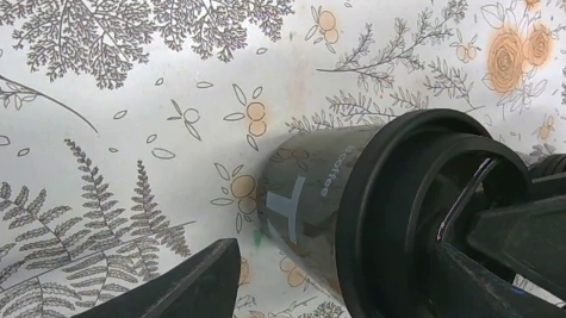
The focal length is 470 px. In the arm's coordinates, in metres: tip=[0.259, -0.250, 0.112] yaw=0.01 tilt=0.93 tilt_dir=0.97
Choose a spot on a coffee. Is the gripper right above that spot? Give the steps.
Coffee: at (305, 205)
Spot straight below the gripper: (333, 253)
Offset right in the picture ≈ 0.011 m (as if seen from straight overhead; perspective puts the point's pixel left of the landing spot)
Offset up in the picture ≈ 0.010 m
Picture right, in the arm's axes = (cos(yaw), sin(yaw)) = (cos(0.01), sin(0.01)) = (1.000, 0.010)
Picture up, in the arm's axes = (-sin(yaw), cos(yaw)) = (-0.010, 1.000)
Move = offset right × picture right + offset up × picture up = 0.011 × (1.000, 0.010) + 0.010 × (-0.010, 1.000) = (0.011, 0.010) m
Target = tip + move = (0.259, -0.250) + (0.011, 0.010) = (0.270, -0.240) m
Length of the move = √(0.011² + 0.010²) = 0.015 m
Lined up (within 0.02 m)? 0.015 < 0.02, so yes
